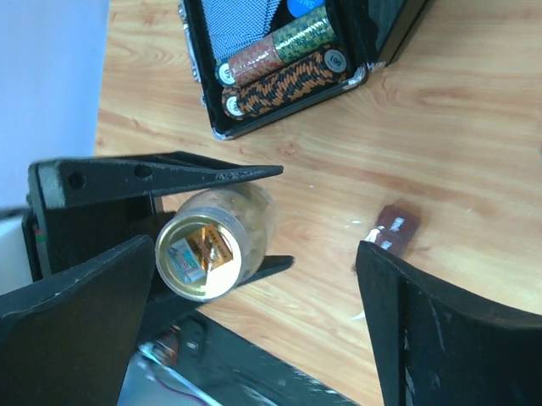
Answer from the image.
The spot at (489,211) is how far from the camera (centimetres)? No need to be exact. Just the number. 35
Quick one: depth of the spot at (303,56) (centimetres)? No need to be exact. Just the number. 41
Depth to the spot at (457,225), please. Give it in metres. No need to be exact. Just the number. 0.37
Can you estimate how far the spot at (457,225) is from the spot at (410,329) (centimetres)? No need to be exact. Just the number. 32
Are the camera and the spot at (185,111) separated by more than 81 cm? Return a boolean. False
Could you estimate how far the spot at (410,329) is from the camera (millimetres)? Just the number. 89
